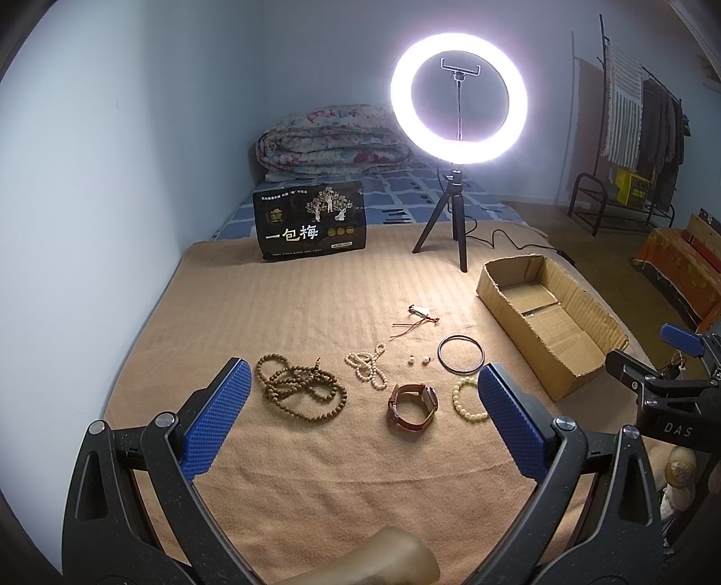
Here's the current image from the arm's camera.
(1) Checking: how far is the spot at column 296, row 487 from my camera right now? Measure in m. Just the number.
Solution: 0.232
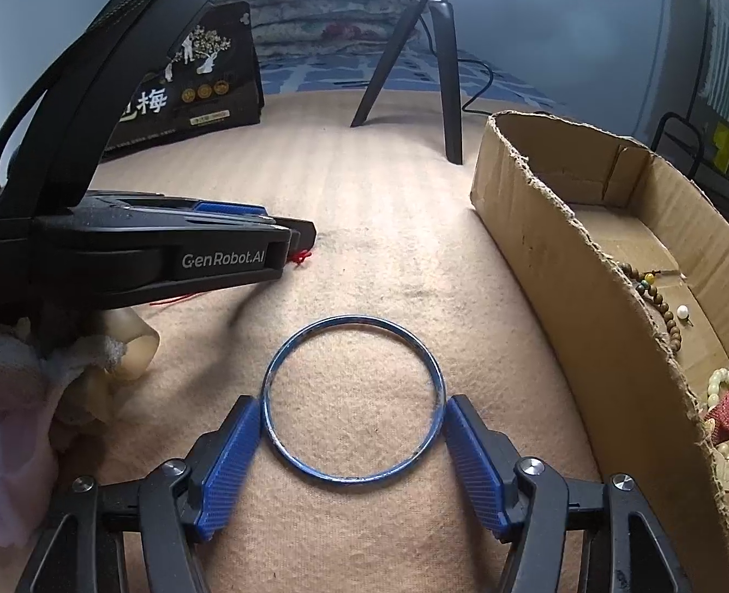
(2) Checking: how far is the spot at column 515, row 485 from my camera right now? Measure in m. Just the number.
Solution: 0.067
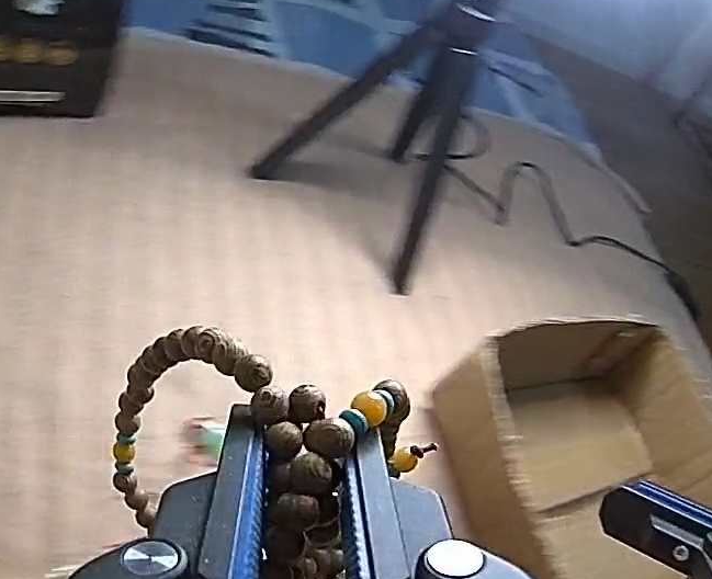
(3) Checking: how far is the spot at column 403, row 56 from my camera right now? Measure in m. Just the number.
Solution: 0.382
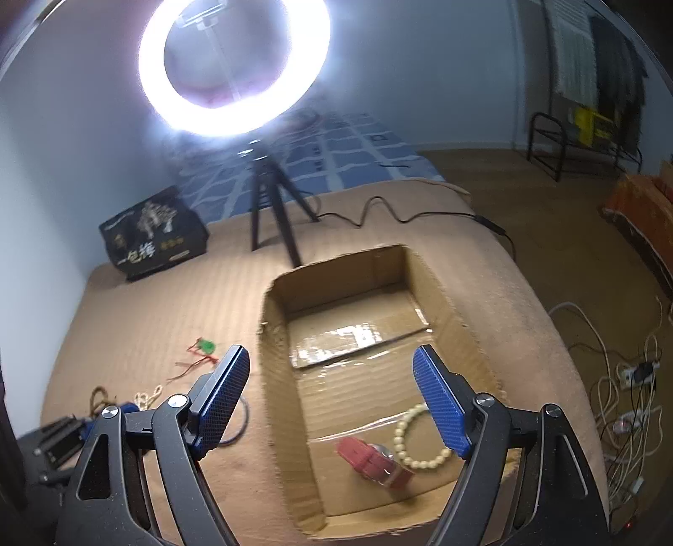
(4) Checking: how far is the spot at column 531, row 190 from my camera right now? Measure in m. Just the number.
Solution: 1.001
